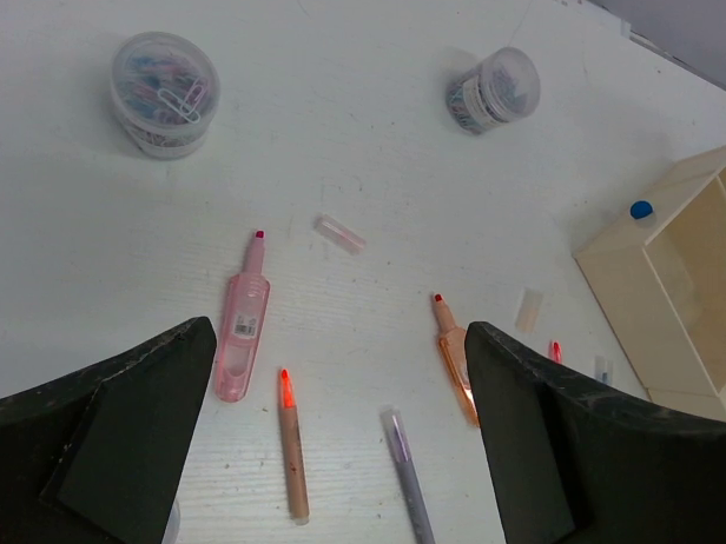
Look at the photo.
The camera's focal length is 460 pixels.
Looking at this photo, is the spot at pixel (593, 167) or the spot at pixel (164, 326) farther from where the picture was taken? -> the spot at pixel (593, 167)
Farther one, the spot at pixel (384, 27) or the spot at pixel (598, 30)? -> the spot at pixel (598, 30)
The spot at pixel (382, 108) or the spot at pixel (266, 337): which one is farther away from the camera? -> the spot at pixel (382, 108)
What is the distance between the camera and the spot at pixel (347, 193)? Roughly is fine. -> 14 inches
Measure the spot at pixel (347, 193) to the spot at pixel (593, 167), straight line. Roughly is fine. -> 11 inches
